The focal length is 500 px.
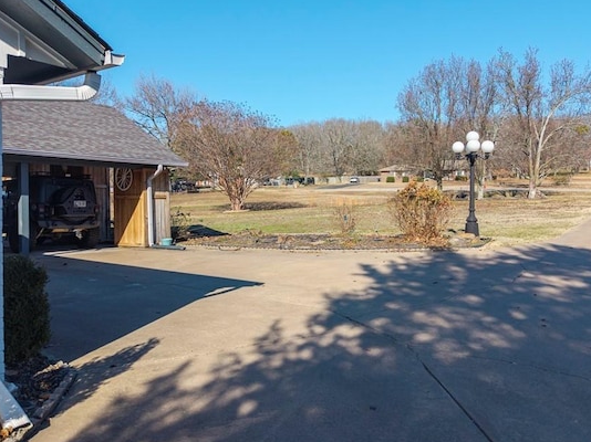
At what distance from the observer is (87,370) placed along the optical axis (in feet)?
15.4

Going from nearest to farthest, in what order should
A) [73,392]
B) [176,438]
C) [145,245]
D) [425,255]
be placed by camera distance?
[176,438]
[73,392]
[425,255]
[145,245]

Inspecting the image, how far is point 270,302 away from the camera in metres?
7.28

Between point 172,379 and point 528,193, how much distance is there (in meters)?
40.9

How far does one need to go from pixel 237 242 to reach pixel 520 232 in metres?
8.76

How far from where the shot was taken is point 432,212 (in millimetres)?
12746

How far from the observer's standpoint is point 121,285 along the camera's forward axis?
879cm

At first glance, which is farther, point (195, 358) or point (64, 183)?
point (64, 183)

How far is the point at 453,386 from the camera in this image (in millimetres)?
4114

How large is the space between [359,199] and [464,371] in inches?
1439

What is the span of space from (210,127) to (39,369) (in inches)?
1005

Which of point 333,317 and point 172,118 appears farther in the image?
point 172,118

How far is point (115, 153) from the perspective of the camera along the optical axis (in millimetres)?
13056

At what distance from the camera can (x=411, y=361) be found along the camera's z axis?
4713 mm

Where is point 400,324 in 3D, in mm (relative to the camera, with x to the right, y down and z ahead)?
(1244, 1227, 5982)

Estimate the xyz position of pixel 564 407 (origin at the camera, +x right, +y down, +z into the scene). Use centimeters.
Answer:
(199, 137, 368)

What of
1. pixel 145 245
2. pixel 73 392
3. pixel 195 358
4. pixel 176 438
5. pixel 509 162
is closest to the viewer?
pixel 176 438

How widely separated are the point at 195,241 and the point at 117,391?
11.0 m

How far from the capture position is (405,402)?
3827mm

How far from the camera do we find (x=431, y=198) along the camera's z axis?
12.8 m

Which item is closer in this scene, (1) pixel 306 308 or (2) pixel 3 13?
(2) pixel 3 13

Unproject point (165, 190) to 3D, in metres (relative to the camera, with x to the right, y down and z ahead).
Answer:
(-3.71, -0.88, 14.59)

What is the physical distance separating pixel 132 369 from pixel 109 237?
11.9 metres
